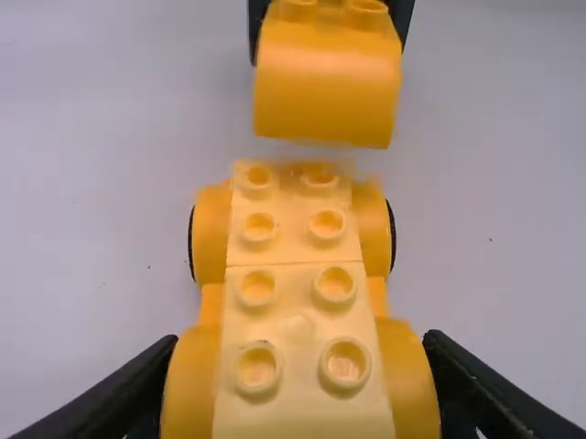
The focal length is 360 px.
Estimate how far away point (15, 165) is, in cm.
15.8
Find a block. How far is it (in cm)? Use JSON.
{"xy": [325, 91], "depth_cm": 8.1}
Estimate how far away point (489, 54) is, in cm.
22.7
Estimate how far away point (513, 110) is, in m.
0.190
